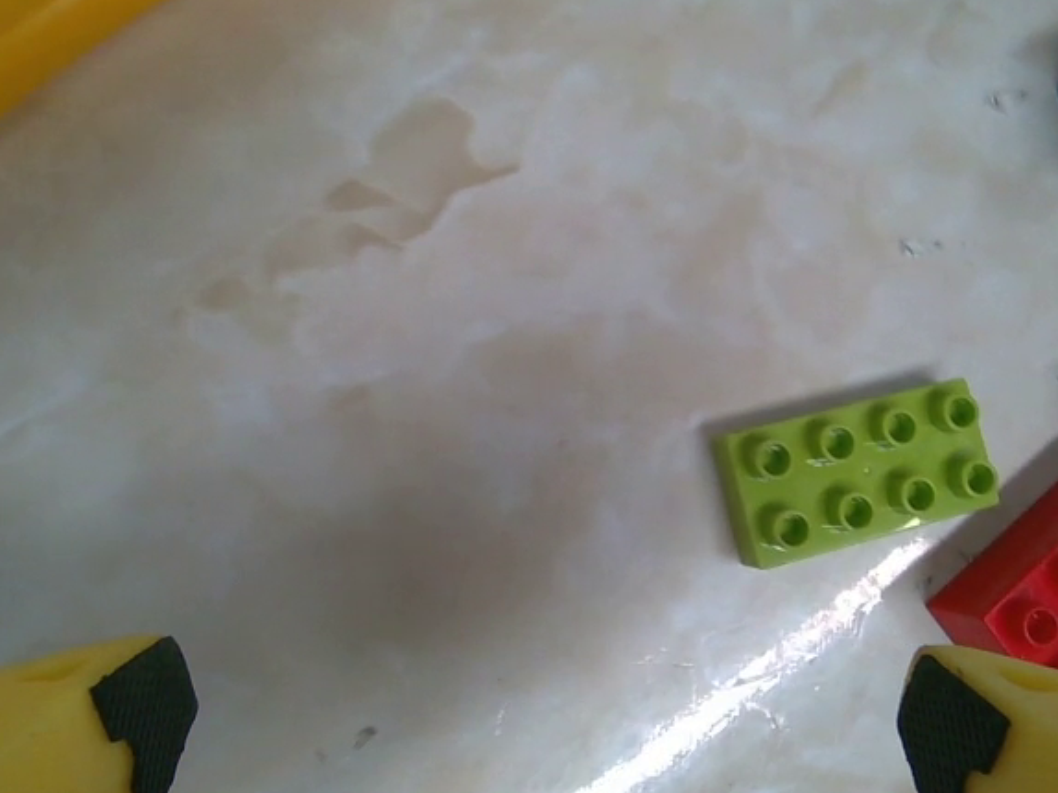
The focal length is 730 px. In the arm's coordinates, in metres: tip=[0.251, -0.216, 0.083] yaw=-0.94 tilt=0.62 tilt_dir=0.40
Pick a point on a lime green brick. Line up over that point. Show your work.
Lime green brick: at (858, 469)
Going straight down, the gripper lands at: (490, 613)
Error right in the image: about 0.083 m
Error up in the image: about 0.032 m
Image right, in the arm's axes = (cos(yaw), sin(yaw)) = (cos(-0.94), sin(-0.94)) = (0.590, -0.808)
Image up, in the arm's axes = (-sin(yaw), cos(yaw)) = (0.808, 0.590)
Move = error right * image right + error up * image up = 0.083 * (0.590, -0.808) + 0.032 * (0.808, 0.590) = (0.075, -0.048) m
Target = tip + move = (0.251, -0.216) + (0.075, -0.048) = (0.326, -0.264) m
Length of the move = sqrt(0.075^2 + (-0.048)^2) = 0.089 m
Lined up before the move (within 0.02 m)? 0.089 >= 0.02, so no
